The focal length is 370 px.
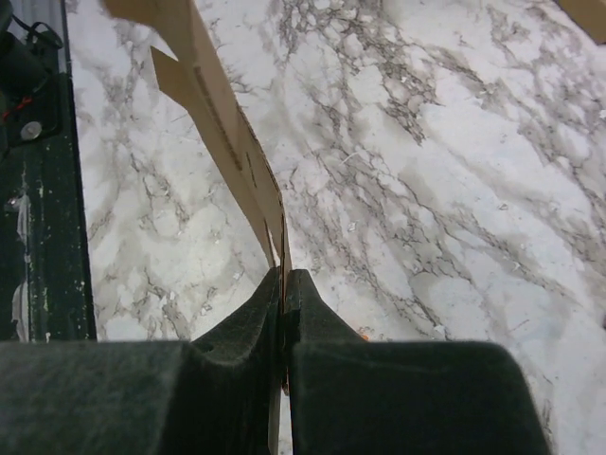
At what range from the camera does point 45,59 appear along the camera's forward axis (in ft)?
1.727

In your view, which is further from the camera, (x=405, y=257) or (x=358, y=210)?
(x=358, y=210)

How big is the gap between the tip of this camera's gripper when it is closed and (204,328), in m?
0.234

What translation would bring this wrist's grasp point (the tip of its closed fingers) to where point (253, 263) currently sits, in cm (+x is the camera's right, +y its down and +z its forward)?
(-4.4, 1.6, 22.1)

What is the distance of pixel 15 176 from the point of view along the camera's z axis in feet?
1.503

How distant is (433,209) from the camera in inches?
14.33

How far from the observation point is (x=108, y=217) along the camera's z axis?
0.417 metres

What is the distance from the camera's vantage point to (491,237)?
34.5cm

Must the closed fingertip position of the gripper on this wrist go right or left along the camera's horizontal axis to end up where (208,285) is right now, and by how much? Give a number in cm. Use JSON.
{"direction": "left", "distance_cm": 8.8}

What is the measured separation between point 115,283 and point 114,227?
0.218 feet

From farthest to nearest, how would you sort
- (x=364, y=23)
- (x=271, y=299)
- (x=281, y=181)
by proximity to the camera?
(x=364, y=23)
(x=281, y=181)
(x=271, y=299)

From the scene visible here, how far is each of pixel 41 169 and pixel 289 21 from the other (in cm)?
37.1

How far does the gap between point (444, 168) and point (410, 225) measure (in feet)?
0.238

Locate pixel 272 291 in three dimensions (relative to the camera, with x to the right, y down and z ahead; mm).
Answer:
(-10, 19, 114)

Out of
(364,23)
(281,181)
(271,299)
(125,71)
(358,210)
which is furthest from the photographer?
(125,71)

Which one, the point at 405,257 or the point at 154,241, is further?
the point at 154,241

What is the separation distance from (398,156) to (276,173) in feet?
0.427

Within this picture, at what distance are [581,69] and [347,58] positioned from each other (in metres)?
0.256

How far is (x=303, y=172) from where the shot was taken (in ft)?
1.317

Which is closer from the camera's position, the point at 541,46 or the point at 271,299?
the point at 271,299

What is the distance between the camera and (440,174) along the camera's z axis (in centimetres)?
37.7

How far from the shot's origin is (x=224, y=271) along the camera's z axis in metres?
0.372

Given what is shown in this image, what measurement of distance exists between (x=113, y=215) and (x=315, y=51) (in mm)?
313

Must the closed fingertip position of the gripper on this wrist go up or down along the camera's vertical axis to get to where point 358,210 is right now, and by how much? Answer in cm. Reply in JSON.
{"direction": "up", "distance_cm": 3.7}

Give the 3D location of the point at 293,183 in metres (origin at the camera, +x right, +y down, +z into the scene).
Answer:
(-0.012, -0.049, 0.398)

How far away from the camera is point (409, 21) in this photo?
1.513 ft

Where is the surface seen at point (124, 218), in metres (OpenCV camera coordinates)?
(-0.201, -0.012, 0.414)
